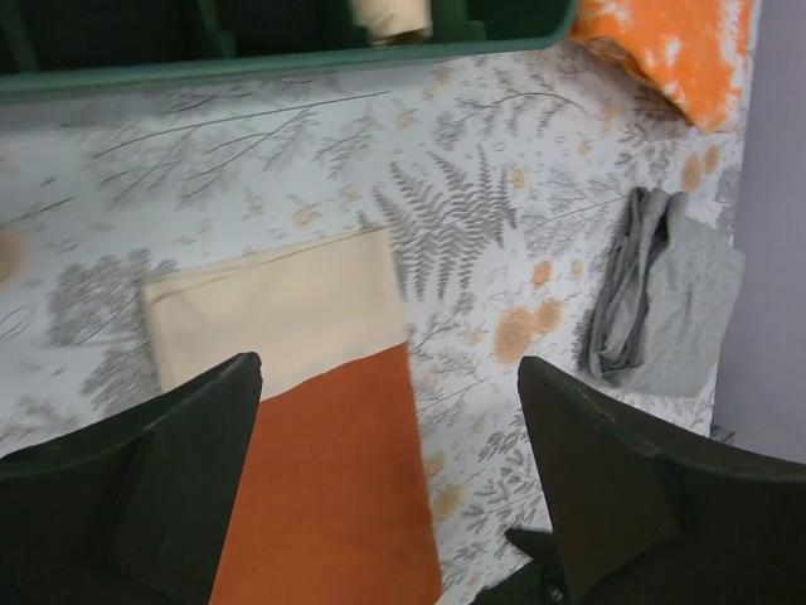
<question>The grey cloth at (664, 305) gets reached by a sideways scan starting at the image centre if the scan goes which way, right or left?</question>
<answer>right</answer>
<question>If the orange cloth at (684, 47) is the target, which direction of camera turn would worsen the aim, left or right?</question>
<answer>left</answer>
